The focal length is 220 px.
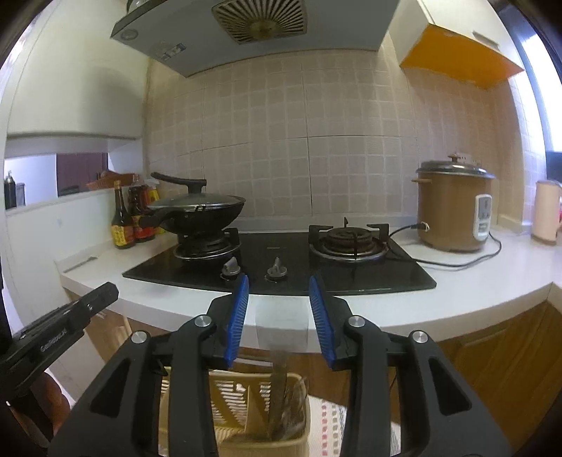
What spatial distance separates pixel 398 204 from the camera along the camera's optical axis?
774 mm

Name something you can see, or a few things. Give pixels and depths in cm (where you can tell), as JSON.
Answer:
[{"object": "yellow holder", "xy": [225, 397], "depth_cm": 17.1}, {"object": "counter", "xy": [457, 299], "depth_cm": 26.5}, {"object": "slim utensil", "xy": [279, 394]}, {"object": "stove", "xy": [281, 260]}]

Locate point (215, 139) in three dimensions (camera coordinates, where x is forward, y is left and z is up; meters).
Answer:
(0.845, 0.274, 0.380)

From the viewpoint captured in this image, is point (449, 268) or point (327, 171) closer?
point (449, 268)

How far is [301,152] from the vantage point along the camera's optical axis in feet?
2.622

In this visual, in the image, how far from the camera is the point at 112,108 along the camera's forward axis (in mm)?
643

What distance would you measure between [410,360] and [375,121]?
2.855ft

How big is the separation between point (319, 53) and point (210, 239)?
0.855 m

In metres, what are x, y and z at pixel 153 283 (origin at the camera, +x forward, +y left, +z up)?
(0.427, 0.291, -0.126)

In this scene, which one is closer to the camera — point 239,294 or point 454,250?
point 239,294

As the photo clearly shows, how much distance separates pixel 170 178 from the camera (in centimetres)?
56.1

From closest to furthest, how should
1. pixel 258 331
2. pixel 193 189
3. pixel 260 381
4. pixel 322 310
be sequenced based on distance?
1. pixel 322 310
2. pixel 260 381
3. pixel 258 331
4. pixel 193 189

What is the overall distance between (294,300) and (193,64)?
1004 mm

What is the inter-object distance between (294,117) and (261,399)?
33.80 inches

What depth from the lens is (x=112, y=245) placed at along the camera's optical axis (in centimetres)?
72.4

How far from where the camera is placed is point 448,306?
0.258 meters

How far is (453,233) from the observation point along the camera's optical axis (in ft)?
1.470

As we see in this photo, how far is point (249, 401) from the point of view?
169 mm
